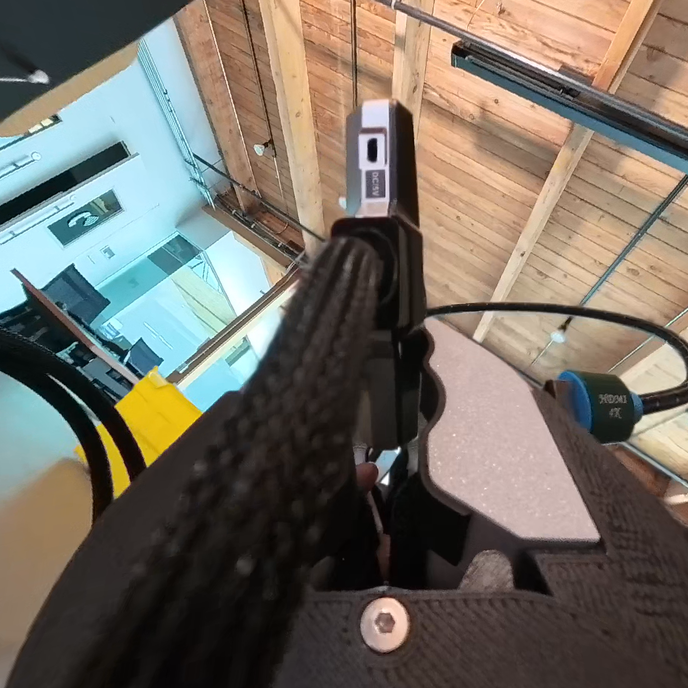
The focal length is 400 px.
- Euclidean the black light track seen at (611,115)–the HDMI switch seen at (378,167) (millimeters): 2417
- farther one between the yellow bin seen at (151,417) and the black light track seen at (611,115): black light track
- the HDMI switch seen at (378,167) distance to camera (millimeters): 113
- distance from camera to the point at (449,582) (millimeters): 128
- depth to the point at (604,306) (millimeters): 3041
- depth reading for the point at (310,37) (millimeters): 3362
